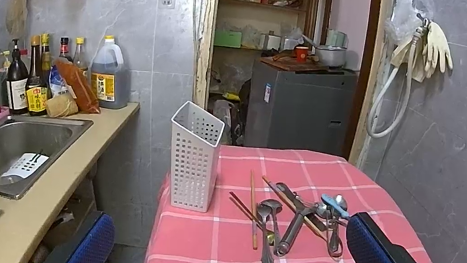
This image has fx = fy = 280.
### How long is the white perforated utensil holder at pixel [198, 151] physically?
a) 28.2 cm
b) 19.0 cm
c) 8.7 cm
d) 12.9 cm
b

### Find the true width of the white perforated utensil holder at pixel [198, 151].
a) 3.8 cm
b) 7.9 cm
b

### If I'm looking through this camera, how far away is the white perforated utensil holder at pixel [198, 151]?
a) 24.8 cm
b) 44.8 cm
b

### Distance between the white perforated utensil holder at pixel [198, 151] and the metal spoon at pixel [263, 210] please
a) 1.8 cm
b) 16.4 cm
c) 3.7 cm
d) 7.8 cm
b

